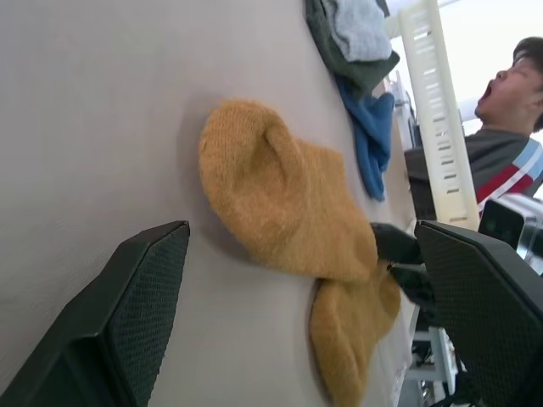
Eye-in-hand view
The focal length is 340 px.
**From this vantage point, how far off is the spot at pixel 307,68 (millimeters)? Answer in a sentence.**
The camera is 243 mm from the spot at pixel 307,68.

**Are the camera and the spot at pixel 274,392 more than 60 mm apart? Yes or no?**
yes

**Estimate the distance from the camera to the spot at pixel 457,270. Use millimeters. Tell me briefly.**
Estimated at 79 mm.

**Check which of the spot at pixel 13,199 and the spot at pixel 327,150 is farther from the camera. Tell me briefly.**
The spot at pixel 327,150, I'd say.

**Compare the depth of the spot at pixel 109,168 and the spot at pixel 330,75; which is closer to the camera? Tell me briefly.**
the spot at pixel 109,168

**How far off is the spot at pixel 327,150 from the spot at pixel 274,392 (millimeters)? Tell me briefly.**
Around 141 mm.

